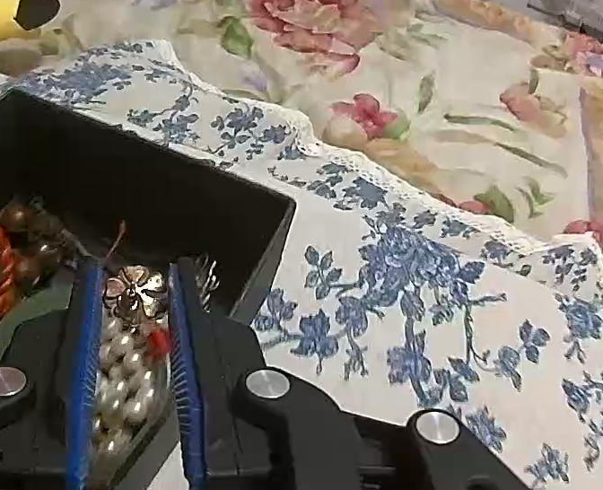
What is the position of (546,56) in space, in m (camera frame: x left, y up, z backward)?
(-0.540, 0.352, -1.042)

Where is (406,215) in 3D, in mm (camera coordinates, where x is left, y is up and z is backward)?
(-125, 30, -644)

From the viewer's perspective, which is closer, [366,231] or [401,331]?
[401,331]

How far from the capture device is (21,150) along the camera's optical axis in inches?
8.35

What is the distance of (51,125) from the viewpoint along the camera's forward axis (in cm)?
20.0

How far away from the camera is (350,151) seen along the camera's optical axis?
0.72m

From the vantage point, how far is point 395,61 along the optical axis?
92.7 cm

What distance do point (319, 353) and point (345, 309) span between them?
0.02 metres

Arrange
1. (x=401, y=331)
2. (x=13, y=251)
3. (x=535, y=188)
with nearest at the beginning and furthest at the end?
(x=13, y=251)
(x=401, y=331)
(x=535, y=188)

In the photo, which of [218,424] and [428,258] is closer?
[218,424]

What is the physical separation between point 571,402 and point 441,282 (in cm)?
8.6

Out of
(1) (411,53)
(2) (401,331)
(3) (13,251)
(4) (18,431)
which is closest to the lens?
(4) (18,431)

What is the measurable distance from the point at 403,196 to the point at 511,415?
47.1cm

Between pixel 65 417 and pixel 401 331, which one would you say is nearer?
pixel 65 417

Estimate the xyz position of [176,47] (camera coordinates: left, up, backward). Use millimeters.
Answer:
(192, 312, -819)

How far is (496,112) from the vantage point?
2.891ft

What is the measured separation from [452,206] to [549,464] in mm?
525

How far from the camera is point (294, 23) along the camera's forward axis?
0.95m

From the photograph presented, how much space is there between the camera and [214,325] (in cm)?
10.2

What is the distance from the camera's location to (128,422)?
0.16 metres

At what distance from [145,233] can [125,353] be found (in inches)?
2.38

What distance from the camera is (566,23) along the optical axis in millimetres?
1751

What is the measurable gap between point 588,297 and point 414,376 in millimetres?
441
